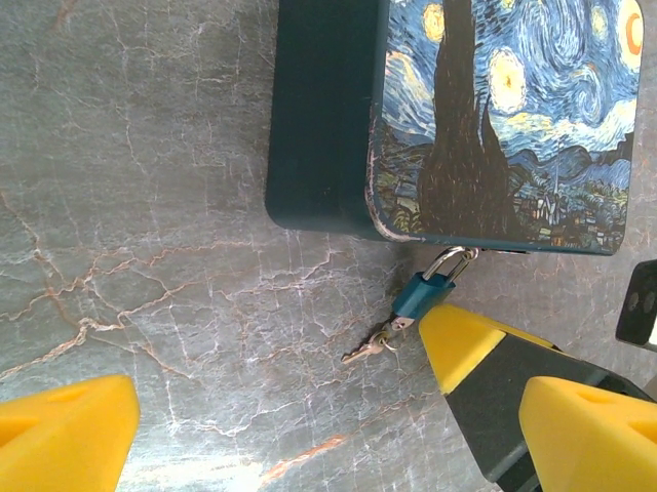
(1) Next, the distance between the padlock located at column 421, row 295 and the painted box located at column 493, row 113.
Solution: 3.6 inches.
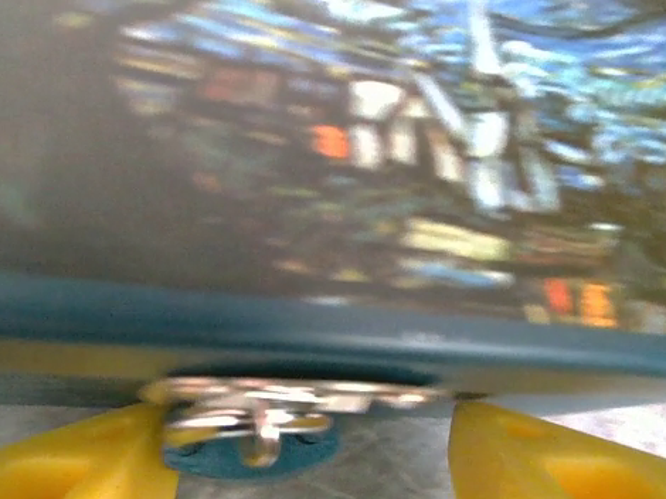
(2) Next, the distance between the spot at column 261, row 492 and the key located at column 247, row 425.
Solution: 1.3 inches.
